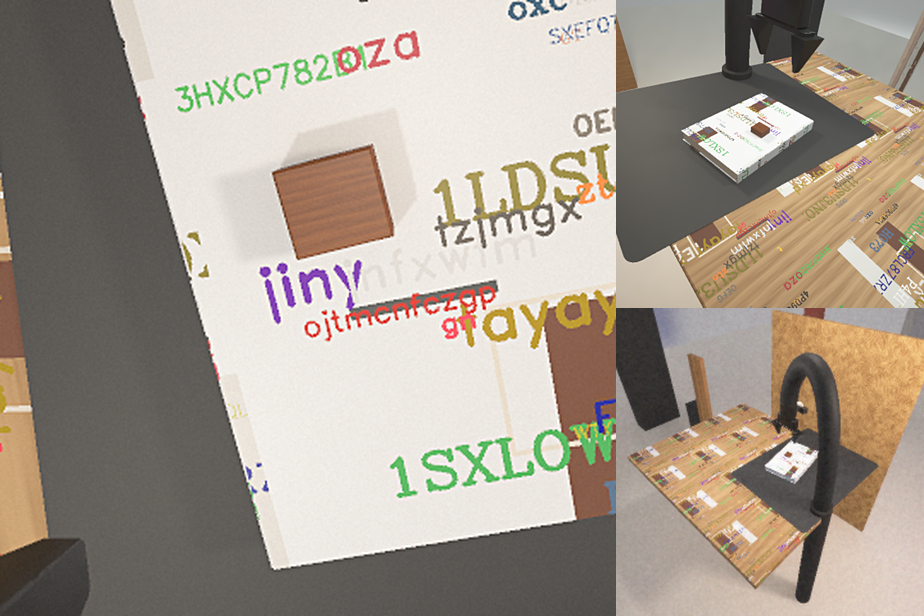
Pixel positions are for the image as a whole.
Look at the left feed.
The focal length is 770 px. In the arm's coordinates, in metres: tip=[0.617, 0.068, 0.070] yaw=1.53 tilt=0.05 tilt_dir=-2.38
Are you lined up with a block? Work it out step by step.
Block: pixel (334, 202)
Spot straight below the gripper: (396, 325)
Offset right in the image ≈ -0.018 m
Offset up in the image ≈ 0.040 m
Image right, in the arm's axes = (cos(yaw), sin(yaw)) = (cos(1.53), sin(1.53)) = (0.041, 0.999)
Image up, in the arm's axes = (-sin(yaw), cos(yaw)) = (-0.999, 0.041)
Move = offset right · image right + offset up · image up = -0.018 · (0.041, 0.999) + 0.040 · (-0.999, 0.041) = (-0.041, -0.016) m
Target = tip + move = (0.617, 0.068) + (-0.041, -0.016) = (0.576, 0.052) m
Length of the move = √((-0.041)² + (-0.016)²) = 0.044 m
Lined up (within 0.02 m)? 0.044 ≥ 0.02, so no
